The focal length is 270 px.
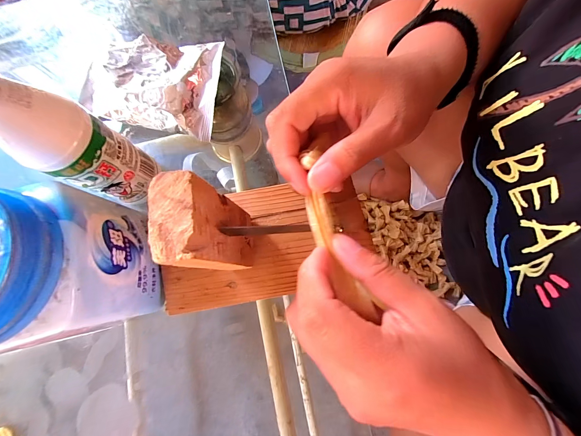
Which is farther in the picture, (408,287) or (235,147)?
(235,147)

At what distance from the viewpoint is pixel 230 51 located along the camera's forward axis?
0.530 m

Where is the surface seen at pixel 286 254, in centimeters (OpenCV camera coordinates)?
(-0.3, 2.9, 20.7)

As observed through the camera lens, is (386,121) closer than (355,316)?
No

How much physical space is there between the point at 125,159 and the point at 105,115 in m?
0.090

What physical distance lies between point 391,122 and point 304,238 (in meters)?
0.102

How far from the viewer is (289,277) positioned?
8.00 inches

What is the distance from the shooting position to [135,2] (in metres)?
0.323

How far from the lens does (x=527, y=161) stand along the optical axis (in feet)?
0.679

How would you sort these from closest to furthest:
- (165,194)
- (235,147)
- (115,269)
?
(165,194)
(115,269)
(235,147)

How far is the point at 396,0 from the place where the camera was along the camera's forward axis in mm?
309

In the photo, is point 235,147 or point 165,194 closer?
point 165,194

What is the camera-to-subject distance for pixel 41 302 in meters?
0.131

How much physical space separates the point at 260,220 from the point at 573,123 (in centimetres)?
22.7

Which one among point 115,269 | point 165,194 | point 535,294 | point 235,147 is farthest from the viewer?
point 235,147

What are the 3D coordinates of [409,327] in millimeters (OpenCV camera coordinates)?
(61, 56, 134)

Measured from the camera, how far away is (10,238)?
0.120 meters

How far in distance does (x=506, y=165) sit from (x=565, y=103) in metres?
0.058

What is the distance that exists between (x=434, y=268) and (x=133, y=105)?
660 millimetres

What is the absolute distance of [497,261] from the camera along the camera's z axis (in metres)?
0.232

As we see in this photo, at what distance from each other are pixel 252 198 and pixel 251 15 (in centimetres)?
40.3

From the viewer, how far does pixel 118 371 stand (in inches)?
9.18

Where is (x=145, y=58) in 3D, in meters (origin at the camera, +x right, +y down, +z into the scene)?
(-0.150, -0.165, 0.278)
